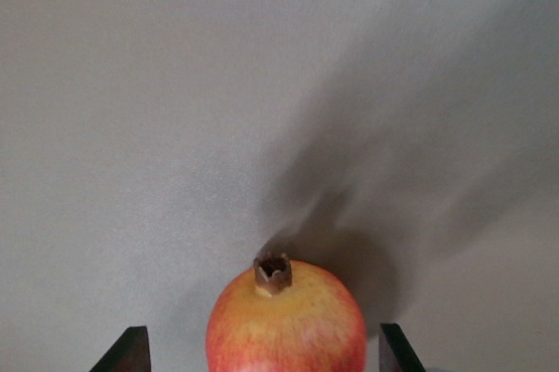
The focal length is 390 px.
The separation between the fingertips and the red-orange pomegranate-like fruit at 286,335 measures 1.5 centimetres.
